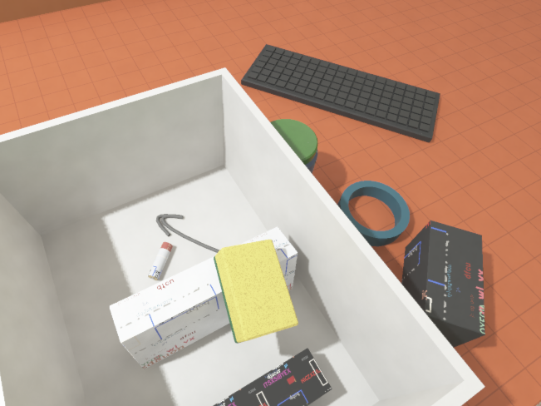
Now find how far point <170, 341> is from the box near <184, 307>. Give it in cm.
5.7
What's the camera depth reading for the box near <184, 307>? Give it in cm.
33.8
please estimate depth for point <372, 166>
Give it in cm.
59.0
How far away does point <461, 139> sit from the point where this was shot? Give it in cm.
64.6
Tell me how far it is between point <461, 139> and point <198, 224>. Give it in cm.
48.8
